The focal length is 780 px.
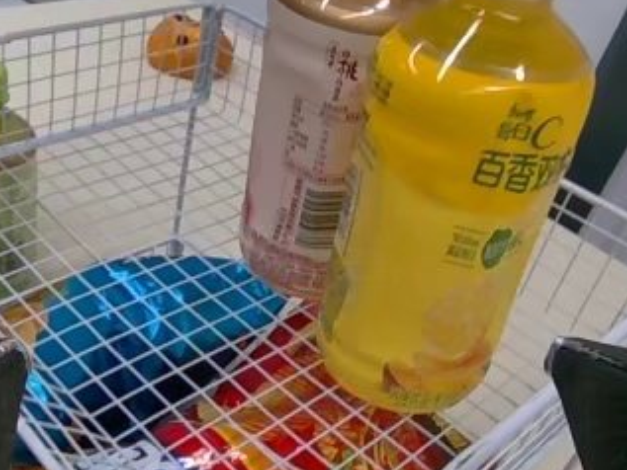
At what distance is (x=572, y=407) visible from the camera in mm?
103

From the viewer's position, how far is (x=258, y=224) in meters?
0.288

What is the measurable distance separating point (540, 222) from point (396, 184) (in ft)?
0.144

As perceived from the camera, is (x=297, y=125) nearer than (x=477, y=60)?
No

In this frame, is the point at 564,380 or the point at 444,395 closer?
the point at 564,380

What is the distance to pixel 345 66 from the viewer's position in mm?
242

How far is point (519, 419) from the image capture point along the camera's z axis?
15.8cm

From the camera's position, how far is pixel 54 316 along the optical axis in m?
0.320

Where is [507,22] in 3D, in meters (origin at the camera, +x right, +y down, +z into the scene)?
(0.047, -0.052, 0.200)

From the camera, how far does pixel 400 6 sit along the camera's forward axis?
0.241 m

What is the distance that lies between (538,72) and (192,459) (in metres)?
0.187

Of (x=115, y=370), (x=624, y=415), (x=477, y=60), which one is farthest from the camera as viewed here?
(x=115, y=370)

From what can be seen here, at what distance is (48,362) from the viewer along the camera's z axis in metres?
0.309

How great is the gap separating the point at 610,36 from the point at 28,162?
1.998 ft

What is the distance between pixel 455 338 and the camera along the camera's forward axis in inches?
9.22

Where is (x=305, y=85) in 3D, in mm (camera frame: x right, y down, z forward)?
(-3, -47, 250)

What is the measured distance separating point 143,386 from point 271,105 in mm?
141

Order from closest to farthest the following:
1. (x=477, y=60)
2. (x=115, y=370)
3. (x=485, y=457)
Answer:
(x=485, y=457)
(x=477, y=60)
(x=115, y=370)

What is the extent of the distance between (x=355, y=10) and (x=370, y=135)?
0.042 m

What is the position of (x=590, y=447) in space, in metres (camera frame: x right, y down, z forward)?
(0.034, 0.026, 0.097)

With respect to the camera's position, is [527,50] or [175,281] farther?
[175,281]

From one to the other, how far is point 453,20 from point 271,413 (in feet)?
0.586

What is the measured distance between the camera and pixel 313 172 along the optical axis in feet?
0.867
